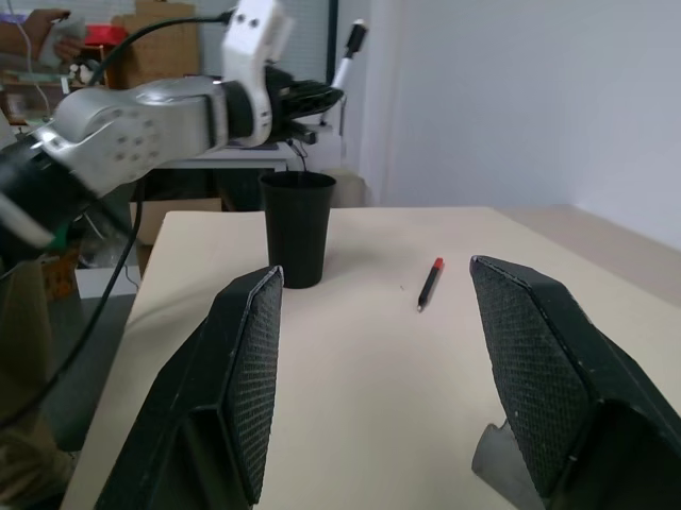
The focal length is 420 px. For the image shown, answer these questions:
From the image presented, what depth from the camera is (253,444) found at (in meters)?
0.071

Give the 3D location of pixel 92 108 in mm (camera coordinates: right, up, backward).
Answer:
(-153, 92, -261)

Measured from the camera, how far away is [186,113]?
0.310 metres

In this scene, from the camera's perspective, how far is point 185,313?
1.309ft

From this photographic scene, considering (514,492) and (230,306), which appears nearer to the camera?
(230,306)

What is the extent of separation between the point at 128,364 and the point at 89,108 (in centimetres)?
19.3

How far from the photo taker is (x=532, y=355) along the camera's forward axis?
2.82 inches

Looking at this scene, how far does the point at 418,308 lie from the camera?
1.406ft

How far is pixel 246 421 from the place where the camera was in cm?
6.7

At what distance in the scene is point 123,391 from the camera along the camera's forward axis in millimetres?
302

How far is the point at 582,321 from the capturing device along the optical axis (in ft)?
0.220

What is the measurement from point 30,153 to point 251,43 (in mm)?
170

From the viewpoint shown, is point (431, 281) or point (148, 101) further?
point (431, 281)

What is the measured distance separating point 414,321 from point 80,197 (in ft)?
0.982

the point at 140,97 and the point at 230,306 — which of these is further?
the point at 140,97

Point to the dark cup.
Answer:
(298,228)

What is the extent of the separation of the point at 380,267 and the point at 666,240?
19.87 inches

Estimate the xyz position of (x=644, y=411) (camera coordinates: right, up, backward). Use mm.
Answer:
(42, -21, -56)
